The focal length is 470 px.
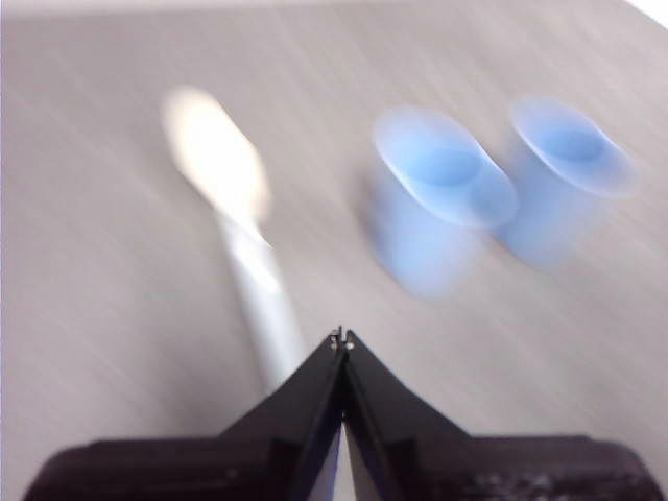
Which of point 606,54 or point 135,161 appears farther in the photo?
point 606,54

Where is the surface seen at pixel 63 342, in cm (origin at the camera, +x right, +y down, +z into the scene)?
(-19.5, 6.4, 33.3)

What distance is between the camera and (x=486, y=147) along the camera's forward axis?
0.558 metres

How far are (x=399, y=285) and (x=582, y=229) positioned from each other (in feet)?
0.719

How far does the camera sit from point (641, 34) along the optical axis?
83.2cm

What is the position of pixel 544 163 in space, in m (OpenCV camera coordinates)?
(0.159, -0.069, 0.374)

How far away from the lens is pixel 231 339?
35.2 centimetres

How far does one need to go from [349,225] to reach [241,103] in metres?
0.211

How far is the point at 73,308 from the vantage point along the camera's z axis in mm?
350

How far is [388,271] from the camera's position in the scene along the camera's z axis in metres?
0.406

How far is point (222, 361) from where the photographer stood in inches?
13.40

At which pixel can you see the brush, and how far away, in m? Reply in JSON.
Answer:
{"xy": [236, 218], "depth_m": 0.402}

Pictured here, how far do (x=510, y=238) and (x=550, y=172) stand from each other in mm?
85

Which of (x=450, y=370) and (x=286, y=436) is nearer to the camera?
(x=286, y=436)

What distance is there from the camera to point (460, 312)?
0.399m

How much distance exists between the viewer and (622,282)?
447mm

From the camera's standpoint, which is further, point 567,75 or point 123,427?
point 567,75

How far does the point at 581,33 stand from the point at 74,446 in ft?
2.935
